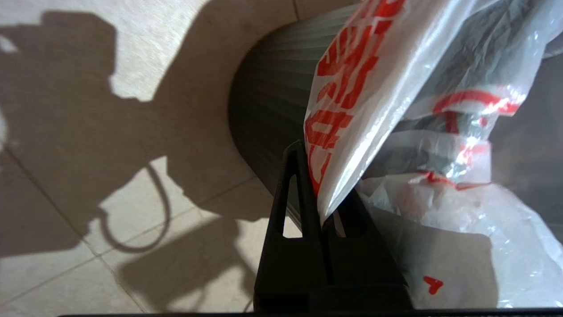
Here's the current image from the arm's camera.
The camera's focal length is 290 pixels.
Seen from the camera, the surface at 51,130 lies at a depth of 266 mm.
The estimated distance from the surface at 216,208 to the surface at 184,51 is 183 mm.
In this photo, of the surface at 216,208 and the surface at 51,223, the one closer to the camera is the surface at 51,223.
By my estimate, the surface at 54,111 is 263 mm from the camera.
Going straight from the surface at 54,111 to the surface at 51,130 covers 18 mm.
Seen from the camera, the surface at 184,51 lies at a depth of 297 mm.
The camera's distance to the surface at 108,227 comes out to 305 mm.
